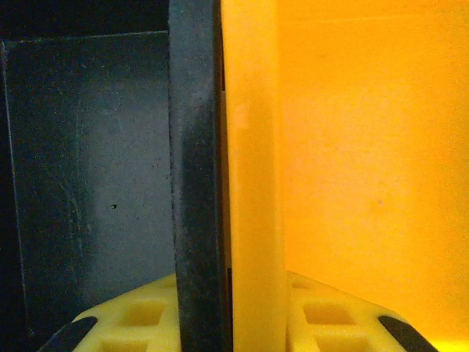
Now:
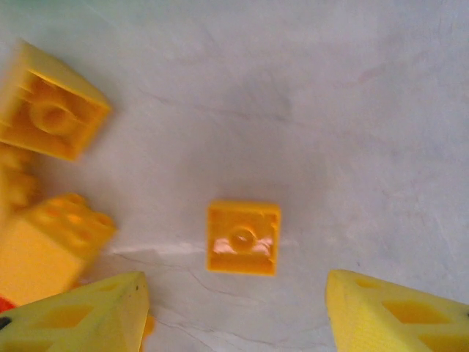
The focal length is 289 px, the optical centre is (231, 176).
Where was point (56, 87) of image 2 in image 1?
out of view
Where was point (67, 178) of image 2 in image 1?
out of view
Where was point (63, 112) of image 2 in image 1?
out of view
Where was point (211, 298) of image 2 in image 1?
out of view
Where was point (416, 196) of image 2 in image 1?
out of view
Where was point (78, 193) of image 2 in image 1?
out of view
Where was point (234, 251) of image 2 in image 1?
out of view
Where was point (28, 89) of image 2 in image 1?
out of view
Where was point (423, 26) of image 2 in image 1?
out of view
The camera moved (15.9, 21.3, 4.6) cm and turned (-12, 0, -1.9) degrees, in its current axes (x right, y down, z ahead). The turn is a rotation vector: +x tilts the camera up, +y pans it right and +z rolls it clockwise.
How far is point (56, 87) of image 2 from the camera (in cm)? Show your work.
Same point in image 1: out of view, so can't triangulate
Depth ≈ 10.9 cm
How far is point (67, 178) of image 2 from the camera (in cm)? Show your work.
Same point in image 1: out of view, so can't triangulate
Depth ≈ 14.0 cm
